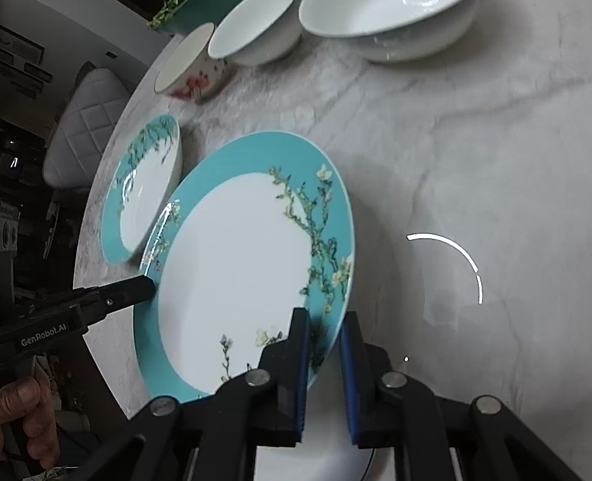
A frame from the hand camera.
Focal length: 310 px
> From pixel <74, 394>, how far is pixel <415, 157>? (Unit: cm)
364.9
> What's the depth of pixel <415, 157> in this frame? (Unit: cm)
18.9
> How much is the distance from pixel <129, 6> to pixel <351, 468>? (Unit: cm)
253.9
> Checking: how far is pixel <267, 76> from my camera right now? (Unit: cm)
31.0
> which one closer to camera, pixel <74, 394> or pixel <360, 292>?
pixel <360, 292>
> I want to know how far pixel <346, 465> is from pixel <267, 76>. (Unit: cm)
36.3
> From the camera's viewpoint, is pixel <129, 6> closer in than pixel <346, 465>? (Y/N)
N
